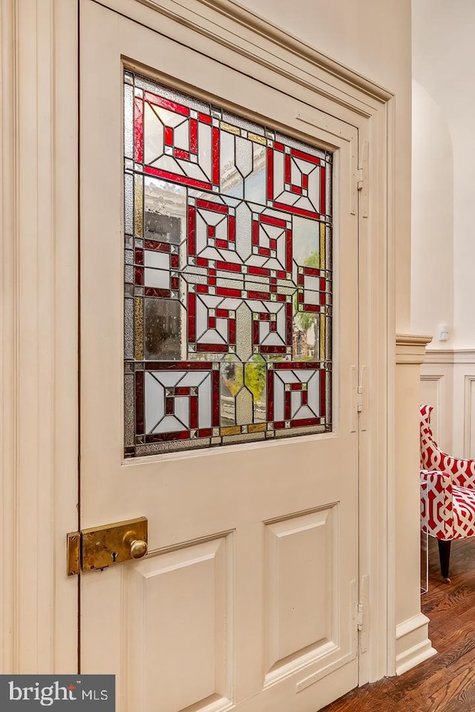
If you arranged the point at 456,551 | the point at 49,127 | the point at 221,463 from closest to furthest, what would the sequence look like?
the point at 49,127 < the point at 221,463 < the point at 456,551

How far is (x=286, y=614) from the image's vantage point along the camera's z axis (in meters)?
1.46

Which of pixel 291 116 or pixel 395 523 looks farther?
pixel 395 523

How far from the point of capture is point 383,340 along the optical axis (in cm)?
171

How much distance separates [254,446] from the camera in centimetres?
139

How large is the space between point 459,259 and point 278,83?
2.85m

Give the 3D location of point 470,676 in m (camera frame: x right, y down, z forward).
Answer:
(0.83, 1.15, 1.71)

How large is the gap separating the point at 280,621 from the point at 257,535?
0.29 m

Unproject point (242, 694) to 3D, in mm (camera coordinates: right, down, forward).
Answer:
(14, 956, 1352)

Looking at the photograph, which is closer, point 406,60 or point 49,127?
point 49,127

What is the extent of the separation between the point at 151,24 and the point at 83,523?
3.93 feet

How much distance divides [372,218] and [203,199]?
2.28 feet

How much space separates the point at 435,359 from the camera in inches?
146

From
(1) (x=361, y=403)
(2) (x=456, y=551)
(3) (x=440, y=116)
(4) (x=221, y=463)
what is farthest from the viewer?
(3) (x=440, y=116)

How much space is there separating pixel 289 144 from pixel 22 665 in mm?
1523

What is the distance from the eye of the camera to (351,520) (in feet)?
5.36

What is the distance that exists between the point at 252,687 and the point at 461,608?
1.35 metres

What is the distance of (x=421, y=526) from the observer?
8.63 feet

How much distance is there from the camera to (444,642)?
6.41 feet

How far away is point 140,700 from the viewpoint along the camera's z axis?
1170mm

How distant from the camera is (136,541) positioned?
1.13 metres

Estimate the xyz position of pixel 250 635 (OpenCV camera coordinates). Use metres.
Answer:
(0.04, 0.80, 1.37)
